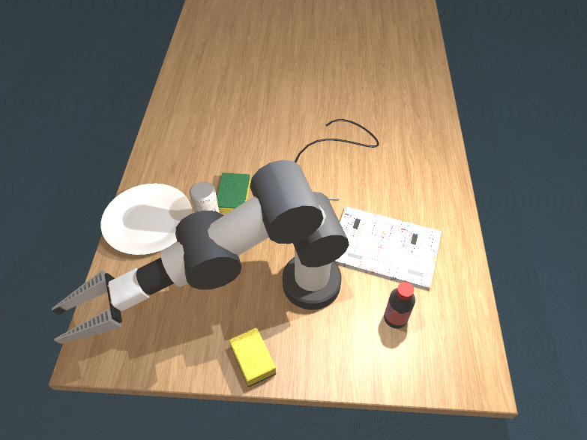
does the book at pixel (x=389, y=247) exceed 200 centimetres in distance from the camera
no
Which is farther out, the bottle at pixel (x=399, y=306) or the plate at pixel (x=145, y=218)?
plate
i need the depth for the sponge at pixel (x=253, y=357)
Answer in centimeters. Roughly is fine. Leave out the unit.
93
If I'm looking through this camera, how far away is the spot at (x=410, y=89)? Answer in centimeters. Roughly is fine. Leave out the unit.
146
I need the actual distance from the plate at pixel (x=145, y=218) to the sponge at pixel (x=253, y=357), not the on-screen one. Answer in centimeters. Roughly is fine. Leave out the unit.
44
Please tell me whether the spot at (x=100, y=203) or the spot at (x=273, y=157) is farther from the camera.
spot at (x=100, y=203)
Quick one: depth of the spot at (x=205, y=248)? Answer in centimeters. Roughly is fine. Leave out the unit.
82
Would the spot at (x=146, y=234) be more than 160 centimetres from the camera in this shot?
no
